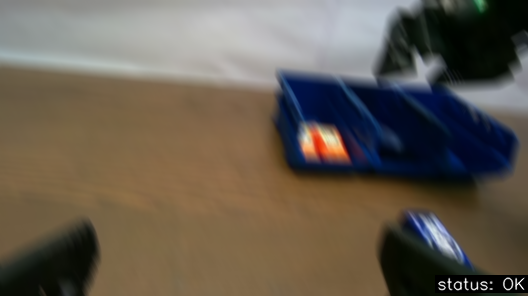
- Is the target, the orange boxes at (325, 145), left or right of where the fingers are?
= right
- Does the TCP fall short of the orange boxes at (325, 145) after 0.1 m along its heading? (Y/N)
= Y.
